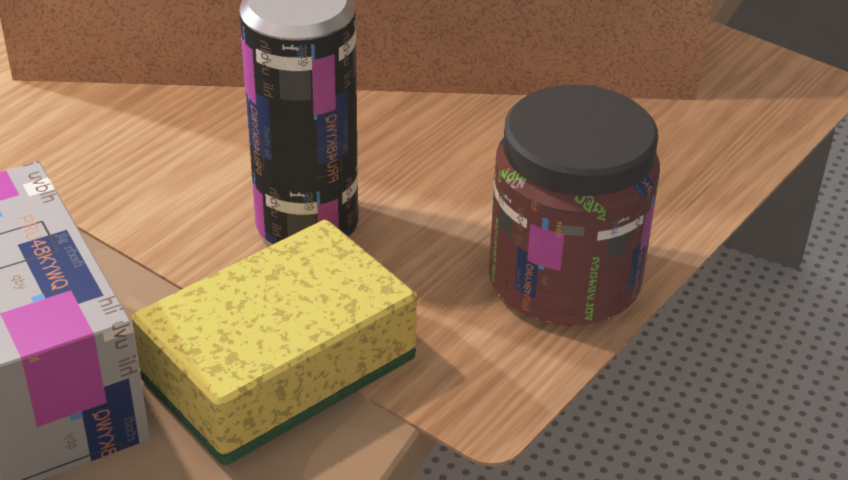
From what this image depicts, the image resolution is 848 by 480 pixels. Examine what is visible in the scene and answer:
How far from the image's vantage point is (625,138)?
0.643 m

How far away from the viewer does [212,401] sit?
591 mm

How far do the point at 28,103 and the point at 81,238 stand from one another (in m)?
0.227

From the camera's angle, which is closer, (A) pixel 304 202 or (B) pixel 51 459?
(B) pixel 51 459

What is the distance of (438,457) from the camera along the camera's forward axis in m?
1.502

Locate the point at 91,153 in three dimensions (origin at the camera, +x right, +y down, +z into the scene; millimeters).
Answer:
(-182, -47, 784)

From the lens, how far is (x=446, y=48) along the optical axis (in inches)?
32.13

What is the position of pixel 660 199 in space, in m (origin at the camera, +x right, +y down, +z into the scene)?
(0.126, -0.022, 0.763)

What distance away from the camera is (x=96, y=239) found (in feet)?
2.399

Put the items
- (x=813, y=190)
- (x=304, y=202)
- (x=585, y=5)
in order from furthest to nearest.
(x=813, y=190) > (x=585, y=5) > (x=304, y=202)

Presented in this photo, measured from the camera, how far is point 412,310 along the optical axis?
64.5 centimetres

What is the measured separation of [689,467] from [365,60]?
2.686ft

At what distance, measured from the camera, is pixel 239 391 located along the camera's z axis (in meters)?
0.595

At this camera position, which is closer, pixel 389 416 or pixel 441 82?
pixel 389 416

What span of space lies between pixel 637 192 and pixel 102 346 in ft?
0.798

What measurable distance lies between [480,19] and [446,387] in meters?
0.244

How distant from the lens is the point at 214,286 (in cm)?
64.3
